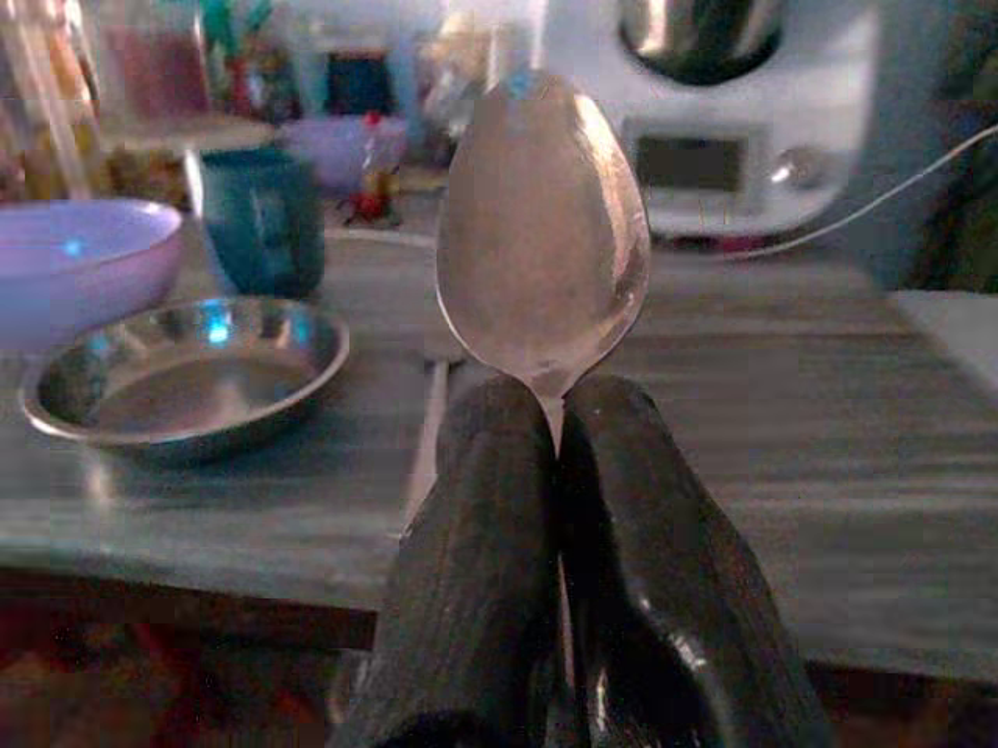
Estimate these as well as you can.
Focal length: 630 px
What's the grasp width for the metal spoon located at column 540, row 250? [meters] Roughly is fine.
About 0.04 m

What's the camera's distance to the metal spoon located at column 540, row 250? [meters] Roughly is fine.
About 0.12 m

